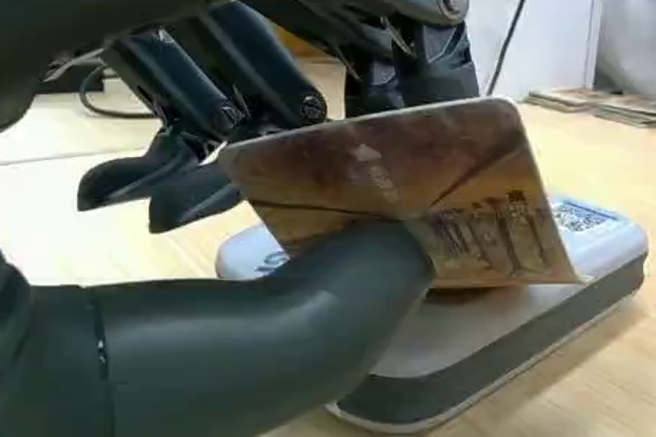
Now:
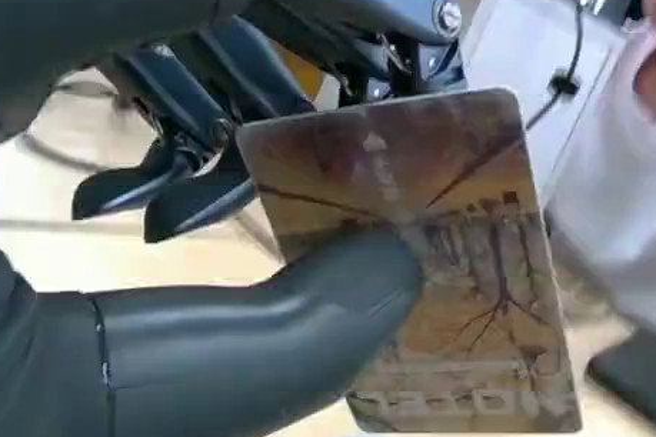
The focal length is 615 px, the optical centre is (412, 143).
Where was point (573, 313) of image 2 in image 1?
out of view
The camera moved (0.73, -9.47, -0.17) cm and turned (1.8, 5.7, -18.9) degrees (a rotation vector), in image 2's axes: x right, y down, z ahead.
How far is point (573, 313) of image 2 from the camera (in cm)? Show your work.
In image 1: out of view, so can't triangulate
Estimated depth ≈ 53.3 cm
